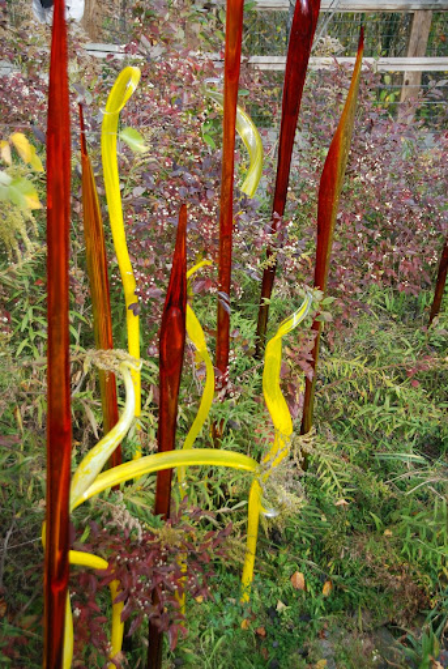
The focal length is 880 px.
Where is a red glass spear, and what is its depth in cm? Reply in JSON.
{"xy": [328, 213], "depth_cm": 328.6}
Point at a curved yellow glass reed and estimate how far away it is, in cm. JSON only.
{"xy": [116, 209], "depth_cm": 314.7}
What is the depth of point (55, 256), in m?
2.123
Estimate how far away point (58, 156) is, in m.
2.086
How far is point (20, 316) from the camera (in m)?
4.022
